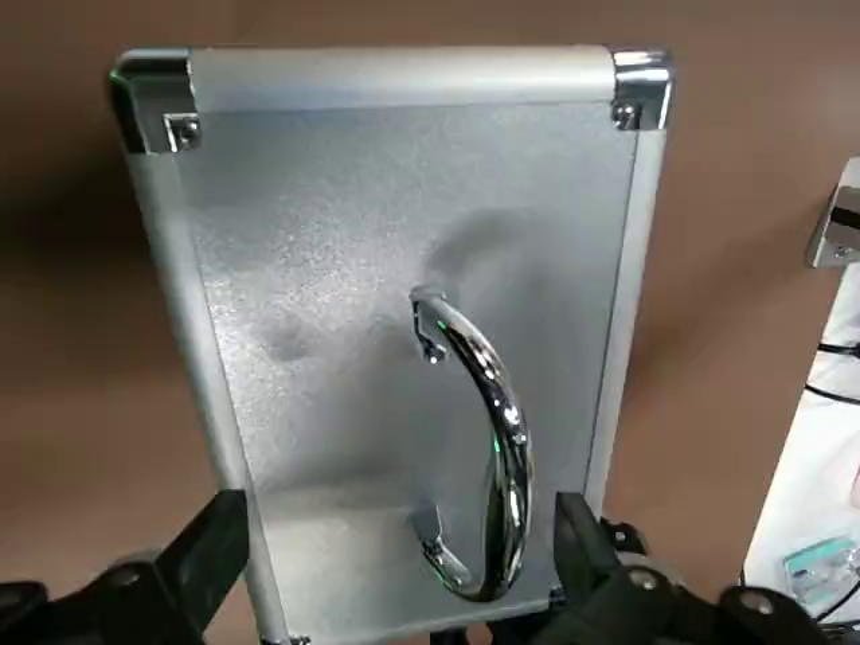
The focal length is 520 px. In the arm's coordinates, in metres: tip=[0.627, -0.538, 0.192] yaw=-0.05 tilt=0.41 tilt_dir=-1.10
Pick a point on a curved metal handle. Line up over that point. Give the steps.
Curved metal handle: pixel (507, 457)
Going straight down, the gripper lands at: (391, 434)
Gap right in the image ≈ 0.028 m
Gap up in the image ≈ 0.017 m, ignoring height (the point only appears below the landing spot because of the viewpoint)
Image right, in the arm's axes = (cos(yaw), sin(yaw)) = (cos(-0.05), sin(-0.05)) = (0.999, -0.050)
Image up, in the arm's axes = (-sin(yaw), cos(yaw)) = (0.050, 0.999)
Move = gap right * image right + gap up * image up = 0.028 * (0.999, -0.050) + 0.017 * (0.050, 0.999) = (0.029, 0.016) m
Target = tip + move = (0.627, -0.538) + (0.029, 0.016) = (0.656, -0.522) m
Distance to move = sqrt(0.029^2 + 0.016^2) = 0.033 m
Lined up before moving (within 0.02 m)? 0.033 >= 0.02, so no
